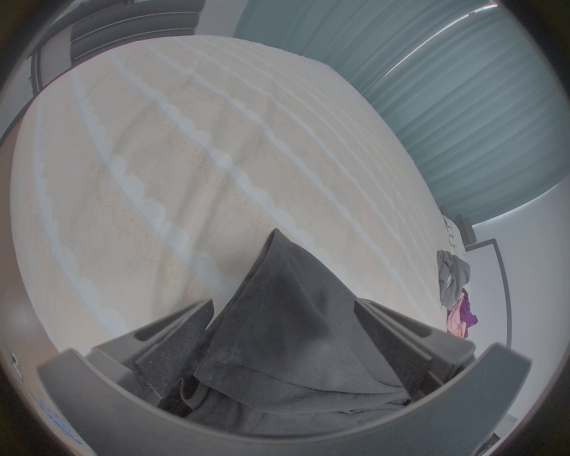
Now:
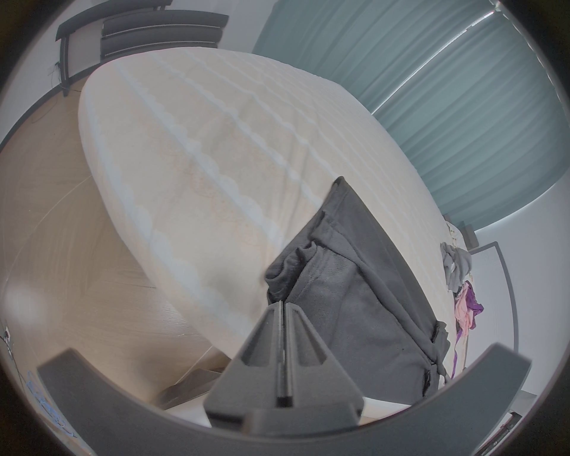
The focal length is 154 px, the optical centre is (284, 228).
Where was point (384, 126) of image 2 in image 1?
[378, 109]
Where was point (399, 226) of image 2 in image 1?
[385, 262]
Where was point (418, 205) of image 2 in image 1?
[415, 209]
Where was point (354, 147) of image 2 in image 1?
[328, 147]
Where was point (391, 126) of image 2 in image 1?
[387, 109]
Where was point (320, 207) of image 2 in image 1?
[228, 297]
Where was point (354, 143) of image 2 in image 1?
[330, 139]
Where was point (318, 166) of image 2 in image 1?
[240, 206]
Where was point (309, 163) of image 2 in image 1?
[220, 206]
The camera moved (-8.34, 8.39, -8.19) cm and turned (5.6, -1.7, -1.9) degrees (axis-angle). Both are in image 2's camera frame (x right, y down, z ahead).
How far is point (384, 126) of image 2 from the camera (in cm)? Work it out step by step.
Same point in image 1: (378, 109)
Lens distortion: too large to triangulate
Estimated depth ≈ 106.3 cm
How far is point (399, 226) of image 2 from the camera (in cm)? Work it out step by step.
Same point in image 1: (385, 262)
Lens distortion: too large to triangulate
Estimated depth ≈ 28.9 cm
